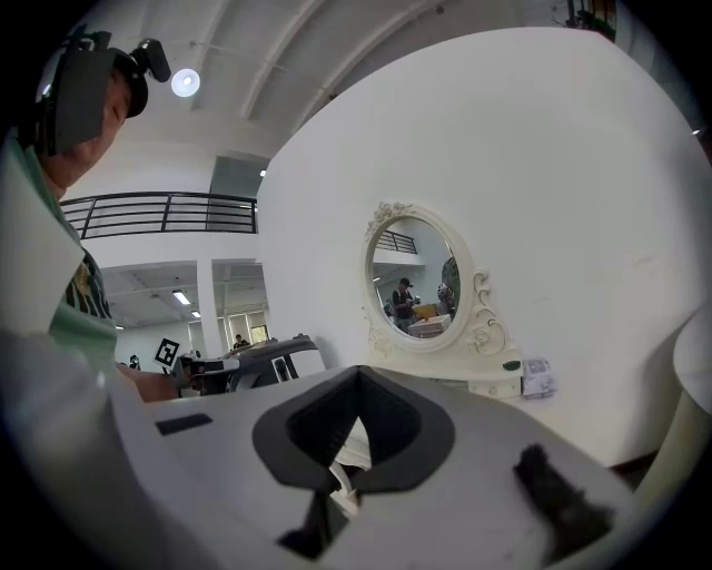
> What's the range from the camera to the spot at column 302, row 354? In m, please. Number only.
0.987
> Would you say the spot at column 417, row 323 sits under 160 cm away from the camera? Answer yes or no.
yes
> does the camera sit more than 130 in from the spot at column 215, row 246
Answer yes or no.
no
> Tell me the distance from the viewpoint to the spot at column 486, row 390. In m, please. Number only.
0.405
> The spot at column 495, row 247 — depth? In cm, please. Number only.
48.0
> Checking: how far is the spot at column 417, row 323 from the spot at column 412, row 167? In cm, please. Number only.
72.4
